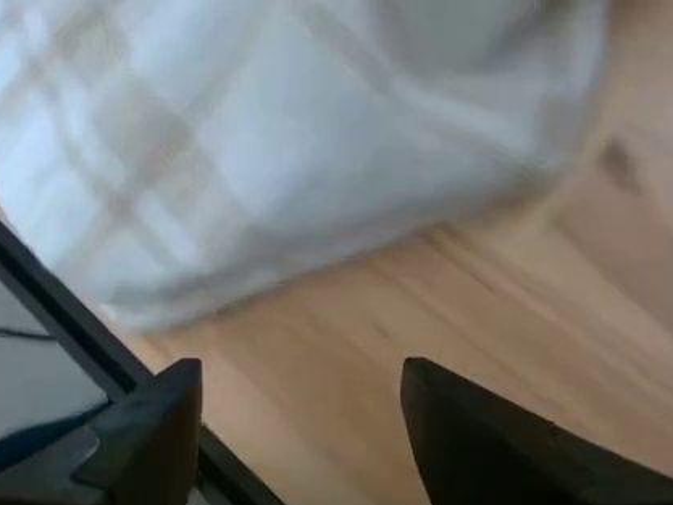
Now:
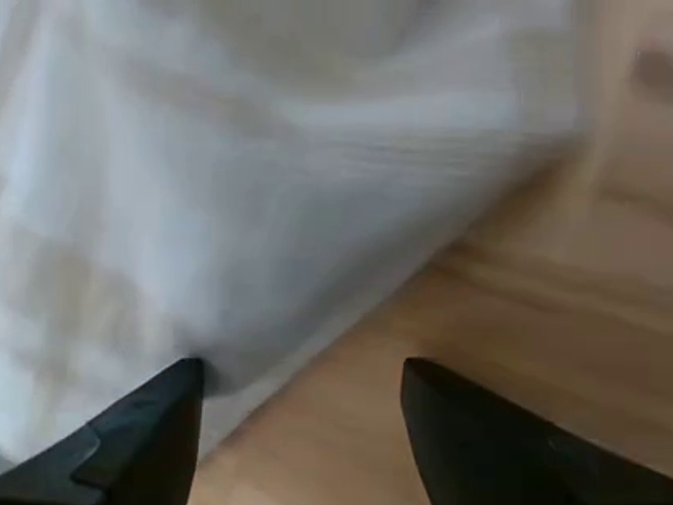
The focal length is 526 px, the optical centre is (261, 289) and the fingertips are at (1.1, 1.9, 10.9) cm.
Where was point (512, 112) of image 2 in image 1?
[530, 143]
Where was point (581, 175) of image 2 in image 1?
[544, 208]
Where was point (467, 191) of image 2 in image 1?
[481, 186]
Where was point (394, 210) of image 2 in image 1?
[440, 178]
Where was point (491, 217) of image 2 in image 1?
[479, 213]
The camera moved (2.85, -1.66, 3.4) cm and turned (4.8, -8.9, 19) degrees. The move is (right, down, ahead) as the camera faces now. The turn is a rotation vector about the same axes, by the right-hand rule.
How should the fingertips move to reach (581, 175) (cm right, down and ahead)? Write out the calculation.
Match in image 1: (544, 208)
Lens distortion: small
With the camera's turn undone = (544, 208) rotated by (-4.8, 8.9, -19) degrees = (612, 138)
Parallax in y = 138 - 175 = -37 px
Pixels from centre = 138 - 289 = -151 px
Depth = (focal length * move down - pixels from centre * move ahead) / parallax = (526 * (-1.66) - (-151) * 3.4) / (-37) = (-873.16 - (-513.4)) / (-37) = -359.76 / (-37) = 9.7 cm
Right of the camera = (x - centre x) * depth / focal length = (581 - 261) * 9.7 / 526 = 5.9 cm
Down from the camera = (y - centre y) * depth / focal length = (175 - 289) * 9.7 / 526 = -2.1 cm
Offset = (right, down, depth) - fingertips = (5.9, -2.1, 9.7) - (1.1, 1.9, 10.9) = (4.8, -4.0, -1.2) cm
Between the fingers? no
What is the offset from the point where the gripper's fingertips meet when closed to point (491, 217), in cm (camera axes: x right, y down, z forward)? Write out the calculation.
Match in image 1: (479, 213)
Lens distortion: small
With the camera's turn undone = (479, 213) rotated by (-4.8, 8.9, -19) degrees = (544, 168)
Parallax in x = 544 - 491 = 53 px
Pixels from centre = 544 - 261 = 283 px
Depth = (focal length * move right - pixels from centre * move ahead) / parallax = (526 * 2.85 - 283 * 3.4) / 53 = (1499.1 - 962.2) / 53 = 536.9 / 53 = 10.1 cm
Right of the camera = (x - centre x) * depth / focal length = (491 - 261) * 10.1 / 526 = 4.4 cm
Down from the camera = (y - centre y) * depth / focal length = (217 - 289) * 10.1 / 526 = -1.4 cm
Offset = (right, down, depth) - fingertips = (4.4, -1.4, 10.1) - (1.1, 1.9, 10.9) = (3.3, -3.3, -0.8) cm
Between the fingers? no
